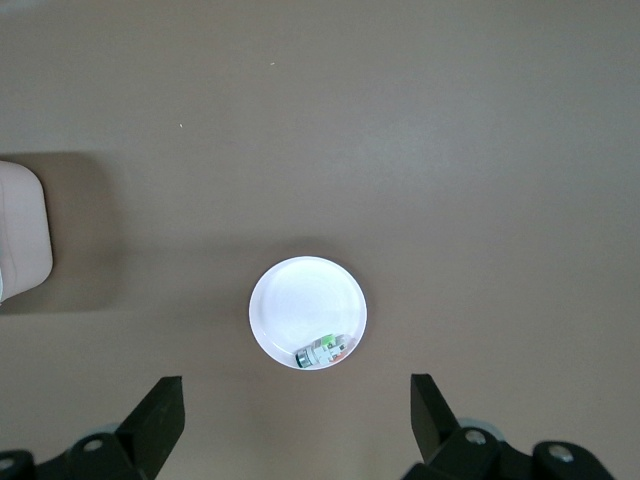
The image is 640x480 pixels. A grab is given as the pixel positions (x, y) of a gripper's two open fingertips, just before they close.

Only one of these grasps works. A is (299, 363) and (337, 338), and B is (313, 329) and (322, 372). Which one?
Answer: B

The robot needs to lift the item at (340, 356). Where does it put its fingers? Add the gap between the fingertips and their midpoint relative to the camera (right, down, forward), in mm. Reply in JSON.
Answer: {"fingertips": [[347, 319], [370, 324]], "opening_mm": 37, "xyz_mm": [59, 129, 618]}

